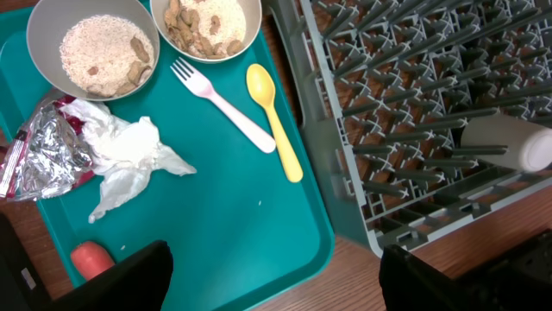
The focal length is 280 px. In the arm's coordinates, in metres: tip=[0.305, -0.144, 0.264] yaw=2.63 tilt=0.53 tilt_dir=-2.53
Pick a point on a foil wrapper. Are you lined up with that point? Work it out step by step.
Foil wrapper: at (47, 165)
Spot straight below the gripper: (224, 185)
Error right in the picture ≈ -0.181 m
Error up in the picture ≈ 0.024 m
Picture right, in the arm's axes = (cos(yaw), sin(yaw)) = (cos(2.63), sin(2.63)) = (-0.872, 0.490)
Picture up, in the arm's axes = (-sin(yaw), cos(yaw)) = (-0.490, -0.872)
Move = error right × picture right + error up × picture up = -0.181 × (-0.872, 0.490) + 0.024 × (-0.490, -0.872) = (0.146, -0.110) m
Goal = tip + move = (0.305, -0.144) + (0.146, -0.110) = (0.451, -0.254) m
Length of the move = √(0.146² + (-0.110)²) = 0.183 m
Lined up (within 0.02 m)? 0.183 ≥ 0.02, so no
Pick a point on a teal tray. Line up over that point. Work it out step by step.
Teal tray: at (238, 219)
Spot straight below the gripper: (224, 185)
Error right in the picture ≈ 0.019 m
Error up in the picture ≈ -0.044 m
Picture right, in the arm's axes = (cos(yaw), sin(yaw)) = (cos(2.63), sin(2.63)) = (-0.872, 0.490)
Picture up, in the arm's axes = (-sin(yaw), cos(yaw)) = (-0.490, -0.872)
Move = error right × picture right + error up × picture up = 0.019 × (-0.872, 0.490) + (-0.044) × (-0.490, -0.872) = (0.005, 0.048) m
Goal = tip + move = (0.305, -0.144) + (0.005, 0.048) = (0.310, -0.096) m
Length of the move = √(0.005² + 0.048²) = 0.048 m
Lined up before moving (within 0.02 m)? 0.048 ≥ 0.02, so no
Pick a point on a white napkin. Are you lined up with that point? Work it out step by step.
White napkin: at (131, 154)
Spot straight below the gripper: (224, 185)
Error right in the picture ≈ -0.103 m
Error up in the picture ≈ 0.038 m
Picture right, in the arm's axes = (cos(yaw), sin(yaw)) = (cos(2.63), sin(2.63)) = (-0.872, 0.490)
Picture up, in the arm's axes = (-sin(yaw), cos(yaw)) = (-0.490, -0.872)
Move = error right × picture right + error up × picture up = -0.103 × (-0.872, 0.490) + 0.038 × (-0.490, -0.872) = (0.071, -0.084) m
Goal = tip + move = (0.305, -0.144) + (0.071, -0.084) = (0.376, -0.228) m
Length of the move = √(0.071² + (-0.084)²) = 0.110 m
Lined up (within 0.02 m)? 0.110 ≥ 0.02, so no
